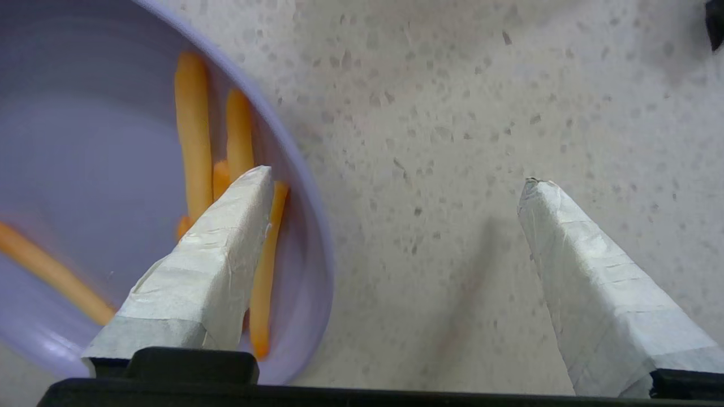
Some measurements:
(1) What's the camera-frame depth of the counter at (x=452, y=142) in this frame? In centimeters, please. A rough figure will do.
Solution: 14 cm.
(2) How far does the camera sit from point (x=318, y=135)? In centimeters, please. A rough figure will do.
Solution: 14 cm.
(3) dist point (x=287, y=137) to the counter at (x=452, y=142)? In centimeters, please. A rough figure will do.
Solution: 6 cm.
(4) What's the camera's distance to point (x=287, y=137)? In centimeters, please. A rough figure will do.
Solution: 14 cm.
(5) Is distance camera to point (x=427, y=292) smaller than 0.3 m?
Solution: Yes.
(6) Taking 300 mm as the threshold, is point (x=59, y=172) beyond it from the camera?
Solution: No.
